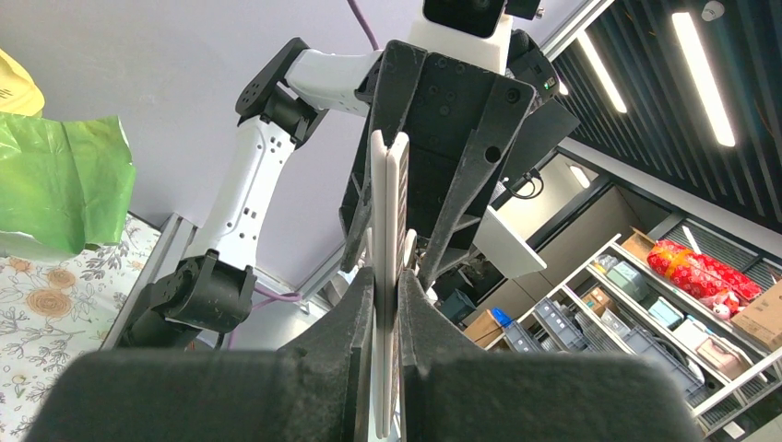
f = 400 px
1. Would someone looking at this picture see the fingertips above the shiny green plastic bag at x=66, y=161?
no
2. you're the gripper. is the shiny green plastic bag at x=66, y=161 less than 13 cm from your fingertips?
no
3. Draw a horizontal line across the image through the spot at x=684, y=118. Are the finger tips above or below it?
below
